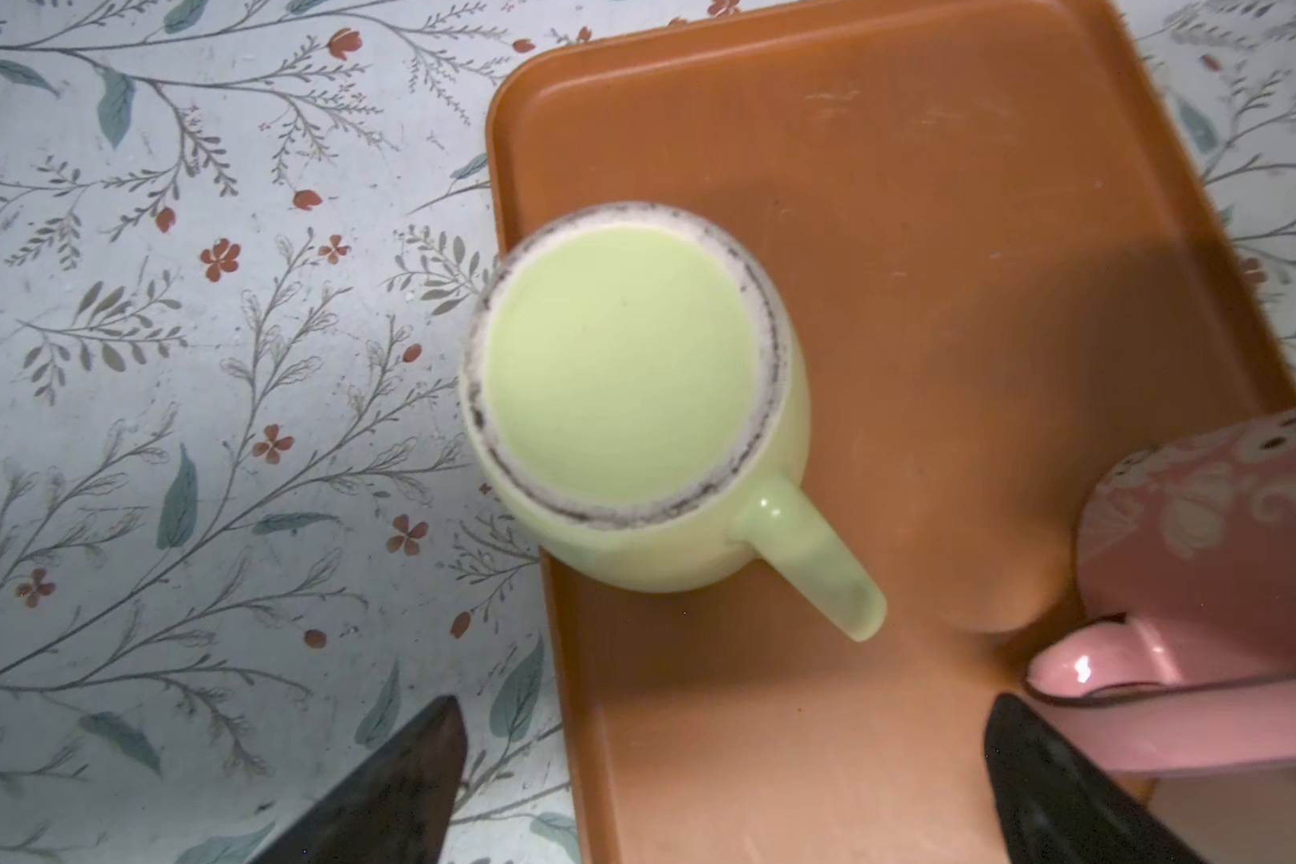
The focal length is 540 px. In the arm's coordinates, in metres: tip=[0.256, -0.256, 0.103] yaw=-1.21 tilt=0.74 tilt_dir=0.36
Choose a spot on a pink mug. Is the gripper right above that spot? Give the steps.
Pink mug: pixel (1283, 544)
Spot straight below the gripper: (717, 660)
Gap right in the image ≈ 0.124 m
Gap up in the image ≈ 0.030 m
Image right, in the arm's axes = (cos(yaw), sin(yaw)) = (cos(-1.21), sin(-1.21)) = (0.353, -0.936)
Image up, in the arm's axes = (-sin(yaw), cos(yaw)) = (0.936, 0.353)
Move = gap right × image right + gap up × image up = 0.124 × (0.353, -0.936) + 0.030 × (0.936, 0.353) = (0.072, -0.105) m
Goal = tip + move = (0.256, -0.256) + (0.072, -0.105) = (0.328, -0.361) m
Distance to move = √(0.072² + (-0.105)²) = 0.127 m
Lined up (within 0.02 m)? 0.127 ≥ 0.02, so no
